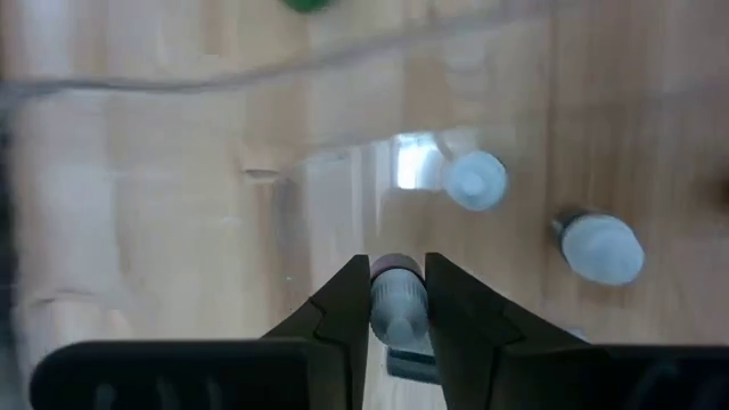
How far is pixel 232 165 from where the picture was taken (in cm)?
18.5

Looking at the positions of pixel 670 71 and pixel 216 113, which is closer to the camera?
pixel 670 71

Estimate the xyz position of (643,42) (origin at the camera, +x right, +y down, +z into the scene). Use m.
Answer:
(0.093, -0.056, 0.123)

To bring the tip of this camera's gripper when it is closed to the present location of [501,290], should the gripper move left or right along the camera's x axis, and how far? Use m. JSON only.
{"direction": "right", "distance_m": 0.044}

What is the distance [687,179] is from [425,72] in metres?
0.099

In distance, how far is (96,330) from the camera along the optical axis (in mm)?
238

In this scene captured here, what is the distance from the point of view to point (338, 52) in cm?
15.9

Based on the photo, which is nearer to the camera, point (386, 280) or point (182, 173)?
point (386, 280)

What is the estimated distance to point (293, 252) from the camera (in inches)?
7.03

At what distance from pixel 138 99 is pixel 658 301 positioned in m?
0.258

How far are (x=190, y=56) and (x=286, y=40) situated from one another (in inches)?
2.23

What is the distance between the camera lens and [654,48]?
0.122 m

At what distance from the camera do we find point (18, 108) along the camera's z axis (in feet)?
0.773

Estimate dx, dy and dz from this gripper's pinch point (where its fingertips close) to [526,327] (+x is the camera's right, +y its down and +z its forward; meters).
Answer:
(0.018, 0.002, -0.045)

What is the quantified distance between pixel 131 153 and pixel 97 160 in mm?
29

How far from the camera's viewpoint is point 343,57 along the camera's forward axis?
0.159m

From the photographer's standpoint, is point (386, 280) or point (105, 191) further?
point (105, 191)

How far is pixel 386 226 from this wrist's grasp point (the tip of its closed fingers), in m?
0.052

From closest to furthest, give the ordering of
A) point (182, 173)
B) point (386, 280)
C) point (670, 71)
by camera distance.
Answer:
point (386, 280) < point (670, 71) < point (182, 173)

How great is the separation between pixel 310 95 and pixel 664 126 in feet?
0.444

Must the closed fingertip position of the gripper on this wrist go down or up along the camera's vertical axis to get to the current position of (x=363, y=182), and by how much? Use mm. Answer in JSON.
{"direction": "up", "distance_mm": 30}

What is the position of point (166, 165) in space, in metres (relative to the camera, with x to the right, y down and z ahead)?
(-0.110, -0.024, 0.201)

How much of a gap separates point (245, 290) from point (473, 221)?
12.0 cm

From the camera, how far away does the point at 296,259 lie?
178 millimetres

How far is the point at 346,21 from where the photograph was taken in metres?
0.156

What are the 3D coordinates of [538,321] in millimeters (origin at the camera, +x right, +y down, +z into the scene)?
(31, 20, 66)

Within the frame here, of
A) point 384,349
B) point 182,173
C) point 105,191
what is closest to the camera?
point 384,349
